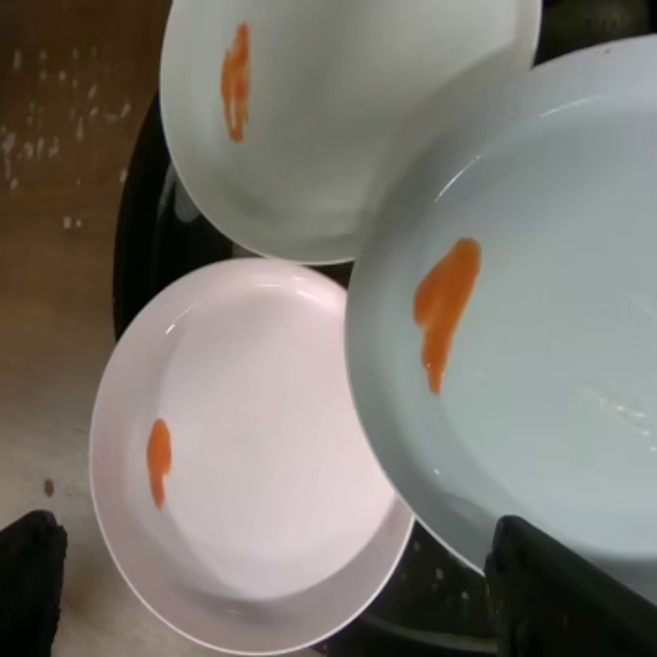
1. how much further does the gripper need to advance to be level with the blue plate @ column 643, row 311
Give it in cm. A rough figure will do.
approximately 12 cm
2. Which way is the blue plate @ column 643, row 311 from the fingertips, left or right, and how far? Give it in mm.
right: 132 mm
